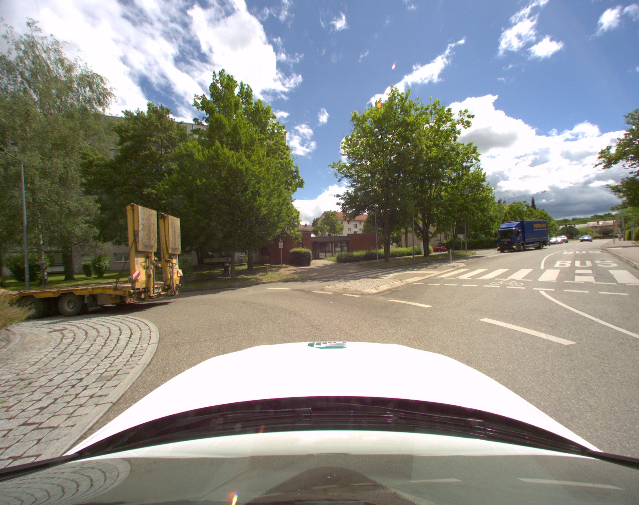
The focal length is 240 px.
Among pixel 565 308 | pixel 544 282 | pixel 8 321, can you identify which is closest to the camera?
pixel 8 321

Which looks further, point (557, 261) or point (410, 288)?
point (557, 261)

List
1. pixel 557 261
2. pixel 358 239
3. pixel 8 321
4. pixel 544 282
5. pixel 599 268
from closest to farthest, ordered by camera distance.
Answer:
pixel 8 321, pixel 544 282, pixel 599 268, pixel 557 261, pixel 358 239

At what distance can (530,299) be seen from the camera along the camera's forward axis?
6.42m

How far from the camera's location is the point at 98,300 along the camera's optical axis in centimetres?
786

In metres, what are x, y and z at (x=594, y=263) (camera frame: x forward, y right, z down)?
(13.09, 14.80, 0.65)

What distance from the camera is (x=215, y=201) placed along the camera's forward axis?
533 inches

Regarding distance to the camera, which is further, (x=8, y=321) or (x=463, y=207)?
(x=463, y=207)

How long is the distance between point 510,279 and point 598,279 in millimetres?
2593

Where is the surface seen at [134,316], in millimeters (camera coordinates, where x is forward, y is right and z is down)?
(7042, -5571, 1911)

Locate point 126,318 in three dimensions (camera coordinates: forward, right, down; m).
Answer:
(6.82, -5.64, 1.91)

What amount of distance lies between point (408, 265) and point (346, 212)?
8654 mm

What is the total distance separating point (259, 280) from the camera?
1558 centimetres

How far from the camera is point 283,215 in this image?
15.7 meters

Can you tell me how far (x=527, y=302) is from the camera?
6096 mm

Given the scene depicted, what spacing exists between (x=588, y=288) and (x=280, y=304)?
9418 mm

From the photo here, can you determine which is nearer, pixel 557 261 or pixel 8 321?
pixel 8 321

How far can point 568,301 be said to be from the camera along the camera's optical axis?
5980 millimetres

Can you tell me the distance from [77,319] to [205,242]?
808cm

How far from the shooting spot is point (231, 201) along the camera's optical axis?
1350cm

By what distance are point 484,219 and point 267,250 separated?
44892 millimetres

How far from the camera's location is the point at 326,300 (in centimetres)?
811

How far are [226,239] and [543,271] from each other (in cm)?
1761
